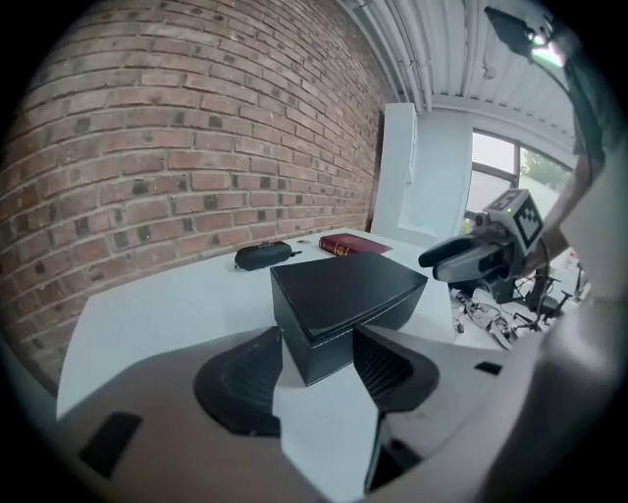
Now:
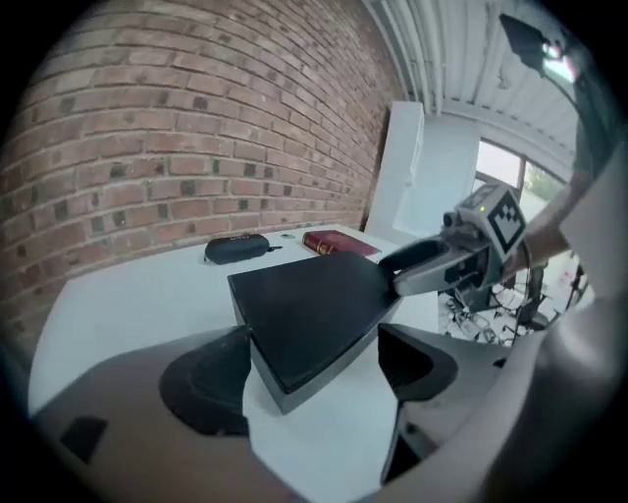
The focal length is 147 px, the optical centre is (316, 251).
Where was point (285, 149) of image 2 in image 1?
[294, 161]
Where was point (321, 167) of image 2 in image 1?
[327, 175]
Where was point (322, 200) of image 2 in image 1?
[330, 206]
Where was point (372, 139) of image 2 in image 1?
[370, 142]
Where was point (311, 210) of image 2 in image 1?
[321, 216]
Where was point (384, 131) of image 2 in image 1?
[380, 133]
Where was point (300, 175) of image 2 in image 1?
[309, 184]
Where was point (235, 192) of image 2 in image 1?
[254, 204]
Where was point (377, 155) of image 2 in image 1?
[376, 158]
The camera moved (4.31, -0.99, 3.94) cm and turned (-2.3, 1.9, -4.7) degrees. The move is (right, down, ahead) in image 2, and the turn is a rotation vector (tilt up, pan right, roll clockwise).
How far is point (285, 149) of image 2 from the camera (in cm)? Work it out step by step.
Same point in image 1: (294, 161)
Lens distortion: too large to triangulate
Depth ≈ 49.7 cm
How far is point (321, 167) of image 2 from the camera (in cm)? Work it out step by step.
Same point in image 1: (327, 175)
Lens distortion: too large to triangulate
Depth ≈ 69.0 cm
